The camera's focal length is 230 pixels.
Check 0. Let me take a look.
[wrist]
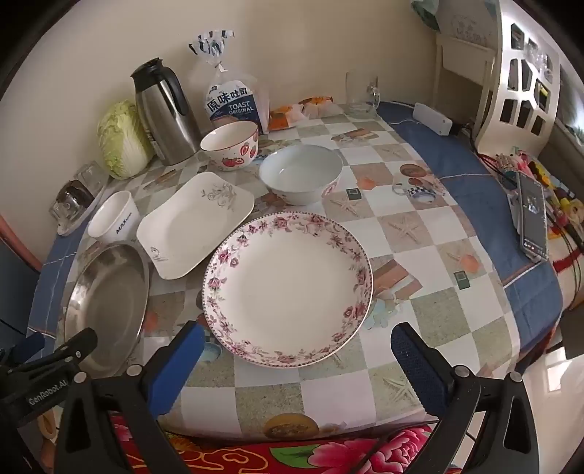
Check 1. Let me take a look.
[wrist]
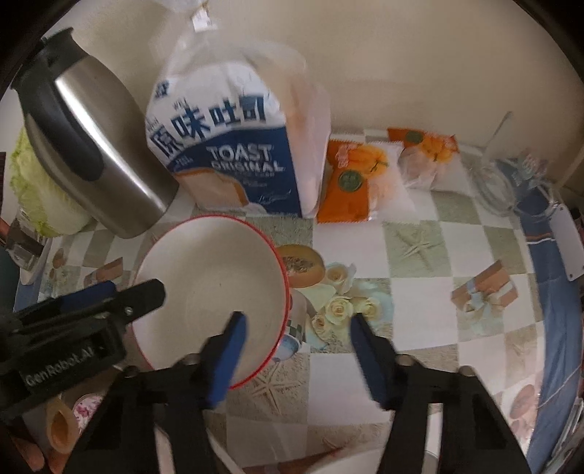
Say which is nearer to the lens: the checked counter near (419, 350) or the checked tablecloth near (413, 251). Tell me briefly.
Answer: the checked counter
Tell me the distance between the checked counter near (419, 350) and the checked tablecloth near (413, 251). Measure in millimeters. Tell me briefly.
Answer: Straight line: 90 millimeters.
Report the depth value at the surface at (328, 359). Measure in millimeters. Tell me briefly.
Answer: The depth is 160 millimeters.
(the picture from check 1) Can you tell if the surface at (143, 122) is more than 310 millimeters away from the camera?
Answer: no
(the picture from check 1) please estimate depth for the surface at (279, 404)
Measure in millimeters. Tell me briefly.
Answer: 148 millimeters, roughly.
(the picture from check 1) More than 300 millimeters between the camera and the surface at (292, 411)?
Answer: no
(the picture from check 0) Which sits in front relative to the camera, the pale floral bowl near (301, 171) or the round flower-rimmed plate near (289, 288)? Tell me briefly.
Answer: Pretty sure it's the round flower-rimmed plate.
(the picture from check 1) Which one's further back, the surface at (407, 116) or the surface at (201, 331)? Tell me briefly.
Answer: Farther: the surface at (407, 116)
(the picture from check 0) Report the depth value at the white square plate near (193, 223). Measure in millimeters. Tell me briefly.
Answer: I'd say 322 millimeters.
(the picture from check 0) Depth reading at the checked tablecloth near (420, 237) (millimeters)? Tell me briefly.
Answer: Looks like 264 millimeters.
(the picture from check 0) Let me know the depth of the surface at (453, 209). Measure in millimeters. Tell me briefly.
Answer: About 281 millimeters from the camera.
